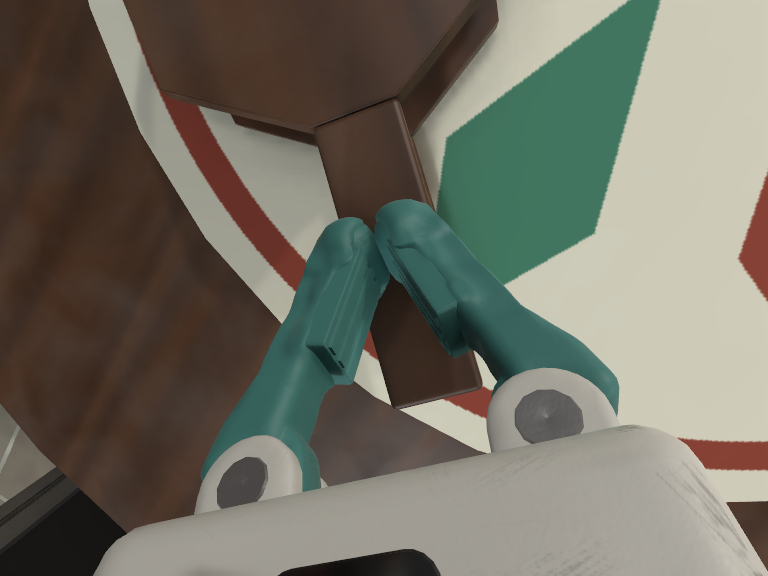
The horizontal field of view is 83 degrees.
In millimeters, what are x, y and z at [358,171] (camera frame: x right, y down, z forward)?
(-8, -35, 131)

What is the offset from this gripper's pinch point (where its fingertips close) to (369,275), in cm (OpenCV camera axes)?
(-0.3, 1.1, -1.1)

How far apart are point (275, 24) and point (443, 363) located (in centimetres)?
11.7

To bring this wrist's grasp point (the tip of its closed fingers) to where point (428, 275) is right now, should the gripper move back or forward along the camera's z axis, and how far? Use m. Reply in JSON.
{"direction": "back", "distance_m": 0.029}

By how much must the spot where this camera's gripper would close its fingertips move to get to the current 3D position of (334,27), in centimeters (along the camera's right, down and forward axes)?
(-1.4, -6.6, 1.0)

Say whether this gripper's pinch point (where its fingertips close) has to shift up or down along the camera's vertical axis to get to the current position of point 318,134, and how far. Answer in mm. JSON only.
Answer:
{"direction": "up", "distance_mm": 33}

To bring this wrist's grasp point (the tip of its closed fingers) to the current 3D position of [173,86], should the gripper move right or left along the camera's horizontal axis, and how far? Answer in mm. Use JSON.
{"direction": "left", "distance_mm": 68}

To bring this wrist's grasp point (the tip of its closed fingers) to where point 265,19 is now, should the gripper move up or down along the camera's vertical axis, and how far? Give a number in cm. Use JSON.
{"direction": "up", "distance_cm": 7.1}

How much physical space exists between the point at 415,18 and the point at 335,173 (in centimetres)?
5.1

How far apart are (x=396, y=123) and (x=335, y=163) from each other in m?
0.022

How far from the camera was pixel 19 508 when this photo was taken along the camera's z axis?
616 millimetres

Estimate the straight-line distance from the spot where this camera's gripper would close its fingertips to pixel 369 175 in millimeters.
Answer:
22

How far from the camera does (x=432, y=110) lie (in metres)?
0.190

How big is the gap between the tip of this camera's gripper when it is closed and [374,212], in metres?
0.012

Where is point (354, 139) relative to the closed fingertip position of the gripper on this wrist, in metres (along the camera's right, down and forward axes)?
(-0.008, -0.031, 0.009)

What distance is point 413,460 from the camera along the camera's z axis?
0.228 m

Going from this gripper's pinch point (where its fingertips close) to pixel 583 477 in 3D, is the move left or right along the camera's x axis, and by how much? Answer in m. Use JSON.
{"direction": "right", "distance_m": 0.020}

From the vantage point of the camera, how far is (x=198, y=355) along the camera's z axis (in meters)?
0.231

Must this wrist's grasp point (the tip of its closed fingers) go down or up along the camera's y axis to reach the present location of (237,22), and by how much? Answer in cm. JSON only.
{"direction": "up", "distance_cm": 7.1}

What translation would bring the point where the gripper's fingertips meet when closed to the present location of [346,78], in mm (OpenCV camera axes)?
(-11, -50, 9)
